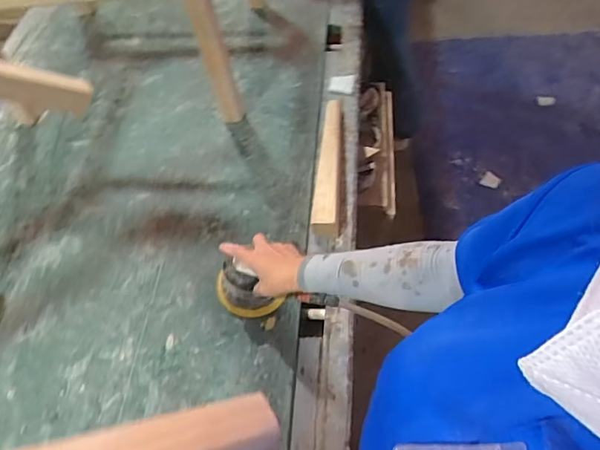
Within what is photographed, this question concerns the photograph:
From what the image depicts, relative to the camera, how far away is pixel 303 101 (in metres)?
1.067

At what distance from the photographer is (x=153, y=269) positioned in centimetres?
83.0

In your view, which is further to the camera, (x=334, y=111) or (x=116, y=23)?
(x=116, y=23)

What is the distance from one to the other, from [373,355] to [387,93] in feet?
2.849

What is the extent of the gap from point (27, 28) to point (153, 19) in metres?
0.327

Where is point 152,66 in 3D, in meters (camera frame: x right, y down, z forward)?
(-0.364, -0.392, 1.157)

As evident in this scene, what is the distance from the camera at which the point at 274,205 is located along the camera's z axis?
882 mm

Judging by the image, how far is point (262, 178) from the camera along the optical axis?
3.048ft

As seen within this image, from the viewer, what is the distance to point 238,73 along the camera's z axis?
1105 mm

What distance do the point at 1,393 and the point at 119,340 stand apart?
0.628ft

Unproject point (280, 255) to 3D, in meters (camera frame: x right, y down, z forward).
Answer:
(-0.028, 0.043, 0.666)

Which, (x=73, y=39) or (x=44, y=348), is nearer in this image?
(x=44, y=348)

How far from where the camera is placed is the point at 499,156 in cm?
203.6

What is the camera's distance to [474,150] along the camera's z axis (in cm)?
205.2

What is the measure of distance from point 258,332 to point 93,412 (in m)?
0.271

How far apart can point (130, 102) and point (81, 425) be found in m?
0.707

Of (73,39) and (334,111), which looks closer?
(334,111)

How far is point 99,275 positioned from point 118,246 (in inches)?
2.33

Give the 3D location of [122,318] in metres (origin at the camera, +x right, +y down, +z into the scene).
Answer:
(-0.296, 0.155, 0.779)

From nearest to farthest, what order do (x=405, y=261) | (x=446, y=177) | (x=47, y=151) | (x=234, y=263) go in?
(x=405, y=261)
(x=234, y=263)
(x=47, y=151)
(x=446, y=177)

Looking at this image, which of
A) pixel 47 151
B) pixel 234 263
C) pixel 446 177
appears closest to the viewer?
pixel 234 263

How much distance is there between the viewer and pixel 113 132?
104.0cm

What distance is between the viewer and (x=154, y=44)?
1.219m
